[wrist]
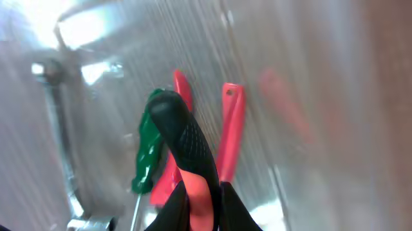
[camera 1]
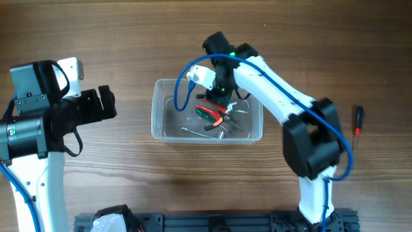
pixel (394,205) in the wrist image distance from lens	14.6 cm
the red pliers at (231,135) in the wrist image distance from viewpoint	13.2 cm
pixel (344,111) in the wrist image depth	13.7 cm
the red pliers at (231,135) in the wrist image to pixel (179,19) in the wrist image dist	8.2 cm
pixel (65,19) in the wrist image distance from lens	14.0 cm
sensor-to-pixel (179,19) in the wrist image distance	13.4 cm
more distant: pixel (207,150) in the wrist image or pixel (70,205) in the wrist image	pixel (70,205) in the wrist image
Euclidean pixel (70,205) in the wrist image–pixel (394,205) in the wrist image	24.5 cm
